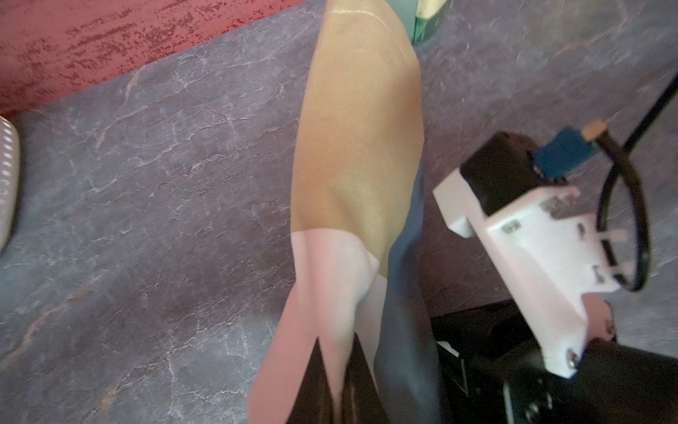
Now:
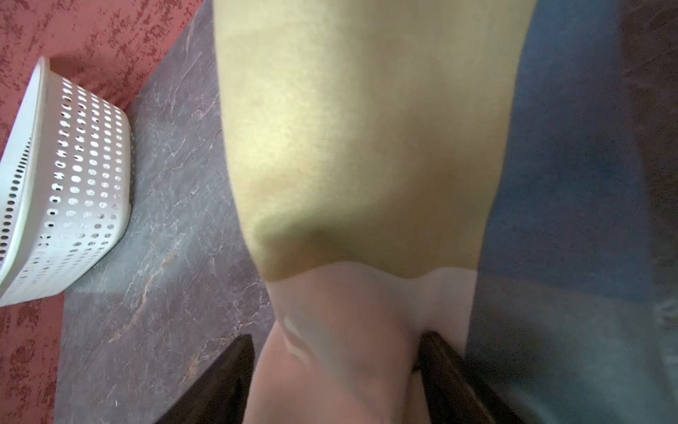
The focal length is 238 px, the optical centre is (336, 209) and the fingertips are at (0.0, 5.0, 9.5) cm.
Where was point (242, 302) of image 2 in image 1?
[178, 330]
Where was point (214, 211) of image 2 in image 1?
[151, 252]
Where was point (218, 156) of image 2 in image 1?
[160, 205]
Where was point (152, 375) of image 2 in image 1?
[35, 421]
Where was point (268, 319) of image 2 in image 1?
[204, 340]
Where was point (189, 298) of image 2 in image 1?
[108, 332]
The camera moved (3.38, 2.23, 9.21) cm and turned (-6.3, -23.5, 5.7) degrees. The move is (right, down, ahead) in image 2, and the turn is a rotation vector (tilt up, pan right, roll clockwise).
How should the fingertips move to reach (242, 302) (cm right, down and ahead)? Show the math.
In image 1: (178, 330)
Lens distortion: small
Corrected for the turn = (178, 330) rotated by (6.3, 23.5, -5.7) degrees = (306, 292)
Disparity in x = 306 − 242 = 64 px
Pixels from centre = 306 − 336 = -30 px
Depth = (focal length × move right − pixels from centre × move ahead) / disparity = (238 × 3.38 − (-30) × 9.21) / 64 = (804.44 − (-276.3)) / 64 = 1080.74 / 64 = 16.9 cm
Right of the camera ≈ -6.7 cm
Down from the camera ≈ 6.2 cm
From the fingertips = (right, down, depth) − fingertips = (-6.7, 6.2, 16.9) − (0.0, 5.0, 9.5) = (-6.7, 1.2, 7.4) cm
Between the fingers? no
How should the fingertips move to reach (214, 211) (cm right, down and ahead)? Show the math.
In image 1: (151, 252)
Lens distortion: small
Corrected for the turn = (151, 252) rotated by (6.3, 23.5, -5.7) degrees = (279, 230)
Disparity in x = 279 − 214 = 65 px
Pixels from centre = 279 − 336 = -57 px
Depth = (focal length × move right − pixels from centre × move ahead) / disparity = (238 × 3.38 − (-57) × 9.21) / 65 = (804.44 − (-524.97)) / 65 = 1329.41 / 65 = 20.5 cm
Right of the camera = (x − centre x) × depth / focal length = (214 − 336) × 20.5 / 238 = -10.5 cm
Down from the camera = (y − centre y) × depth / focal length = (211 − 209) × 20.5 / 238 = 0.2 cm
From the fingertips = (right, down, depth) − fingertips = (-10.5, 0.2, 20.5) − (0.0, 5.0, 9.5) = (-10.5, -4.8, 11.0) cm
Between the fingers? no
